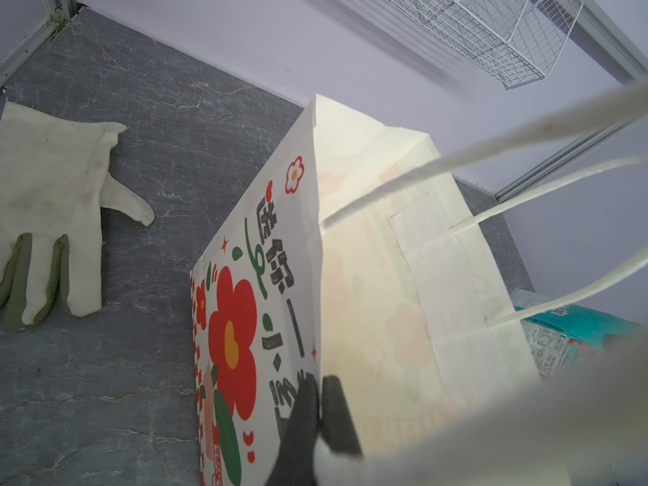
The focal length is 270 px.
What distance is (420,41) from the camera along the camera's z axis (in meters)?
0.563

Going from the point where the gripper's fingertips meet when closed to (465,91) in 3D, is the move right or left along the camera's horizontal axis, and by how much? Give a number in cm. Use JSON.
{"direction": "right", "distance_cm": 33.7}

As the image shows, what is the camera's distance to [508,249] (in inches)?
31.25

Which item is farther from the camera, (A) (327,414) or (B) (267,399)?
(B) (267,399)

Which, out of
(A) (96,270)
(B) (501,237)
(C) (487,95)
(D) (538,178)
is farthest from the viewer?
(D) (538,178)

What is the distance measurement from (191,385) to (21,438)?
0.434 ft

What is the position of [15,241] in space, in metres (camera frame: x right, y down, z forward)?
(-0.317, -0.002, 0.267)

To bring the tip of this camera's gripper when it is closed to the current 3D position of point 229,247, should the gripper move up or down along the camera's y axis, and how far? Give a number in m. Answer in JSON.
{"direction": "up", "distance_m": 0.047}

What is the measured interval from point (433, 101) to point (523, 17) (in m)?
0.199

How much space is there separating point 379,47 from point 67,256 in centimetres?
61.9

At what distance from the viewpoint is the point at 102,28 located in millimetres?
450

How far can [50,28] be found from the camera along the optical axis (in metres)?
0.437

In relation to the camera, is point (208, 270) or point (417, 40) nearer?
point (208, 270)

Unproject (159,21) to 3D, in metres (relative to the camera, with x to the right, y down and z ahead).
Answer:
(-0.312, -0.392, 0.498)

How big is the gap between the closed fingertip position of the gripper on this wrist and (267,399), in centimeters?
5.4

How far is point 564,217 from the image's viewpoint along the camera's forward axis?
77.3 cm

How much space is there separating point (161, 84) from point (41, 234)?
30.7cm

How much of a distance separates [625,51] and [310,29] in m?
0.646

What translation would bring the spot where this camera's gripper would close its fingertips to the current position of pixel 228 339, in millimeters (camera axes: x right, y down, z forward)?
(-62, 13, 92)

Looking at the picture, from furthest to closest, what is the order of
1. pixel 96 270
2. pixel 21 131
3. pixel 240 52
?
1. pixel 240 52
2. pixel 21 131
3. pixel 96 270

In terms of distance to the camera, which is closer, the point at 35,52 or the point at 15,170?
the point at 15,170

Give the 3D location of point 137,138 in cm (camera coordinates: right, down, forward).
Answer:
(-27.7, -14.5, 39.1)

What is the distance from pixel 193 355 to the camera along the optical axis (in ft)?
1.004

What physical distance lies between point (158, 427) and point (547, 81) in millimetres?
938

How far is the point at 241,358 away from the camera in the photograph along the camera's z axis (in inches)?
6.50

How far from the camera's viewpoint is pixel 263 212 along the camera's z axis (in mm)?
151

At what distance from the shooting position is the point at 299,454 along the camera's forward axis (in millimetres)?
61
